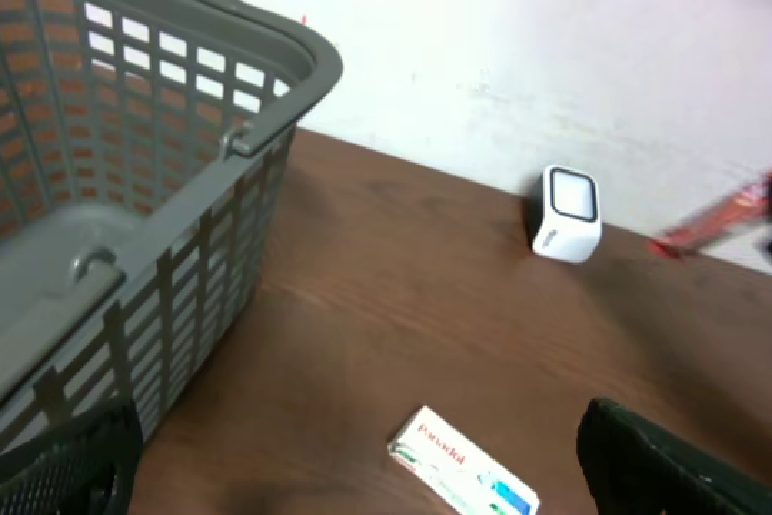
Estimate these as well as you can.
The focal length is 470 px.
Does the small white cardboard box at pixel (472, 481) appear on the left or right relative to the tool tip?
right
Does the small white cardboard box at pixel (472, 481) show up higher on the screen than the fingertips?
no
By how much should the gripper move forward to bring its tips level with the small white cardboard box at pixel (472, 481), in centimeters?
19.9 cm
